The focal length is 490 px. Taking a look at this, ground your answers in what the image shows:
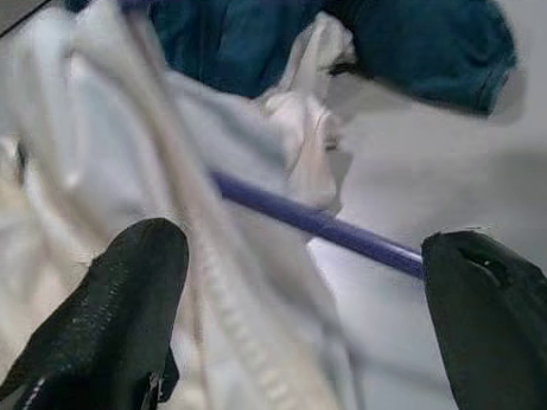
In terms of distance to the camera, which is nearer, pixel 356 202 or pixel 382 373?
pixel 382 373

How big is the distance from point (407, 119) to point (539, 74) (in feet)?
0.31

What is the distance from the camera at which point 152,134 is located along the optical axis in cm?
13.9

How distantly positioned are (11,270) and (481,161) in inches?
9.77

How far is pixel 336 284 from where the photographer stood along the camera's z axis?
9.76 inches

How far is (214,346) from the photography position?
14.6cm

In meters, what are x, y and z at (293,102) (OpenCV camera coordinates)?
(0.012, -0.064, 0.299)

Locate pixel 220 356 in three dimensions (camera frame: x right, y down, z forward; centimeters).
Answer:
(-1.7, 4.7, 14.6)

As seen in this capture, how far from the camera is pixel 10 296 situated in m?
0.17

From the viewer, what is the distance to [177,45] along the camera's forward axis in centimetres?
24.7

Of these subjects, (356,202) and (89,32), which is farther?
(356,202)

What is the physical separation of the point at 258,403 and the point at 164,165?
78 mm

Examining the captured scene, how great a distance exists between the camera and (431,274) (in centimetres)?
9.6

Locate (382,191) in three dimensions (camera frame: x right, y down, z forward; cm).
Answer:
(6.3, -0.8, 28.0)

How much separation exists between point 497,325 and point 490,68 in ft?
0.91

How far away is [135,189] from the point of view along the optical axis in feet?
0.45

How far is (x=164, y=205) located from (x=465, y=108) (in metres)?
0.24

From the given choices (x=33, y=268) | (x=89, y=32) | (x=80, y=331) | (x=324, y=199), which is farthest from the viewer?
(x=324, y=199)

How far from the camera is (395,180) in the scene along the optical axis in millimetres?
283

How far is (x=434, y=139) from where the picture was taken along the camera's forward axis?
29.8 cm

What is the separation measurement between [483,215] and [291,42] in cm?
16.6

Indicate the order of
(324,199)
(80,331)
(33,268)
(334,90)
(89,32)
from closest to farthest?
1. (80,331)
2. (89,32)
3. (33,268)
4. (324,199)
5. (334,90)

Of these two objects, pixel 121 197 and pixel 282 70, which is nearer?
pixel 121 197
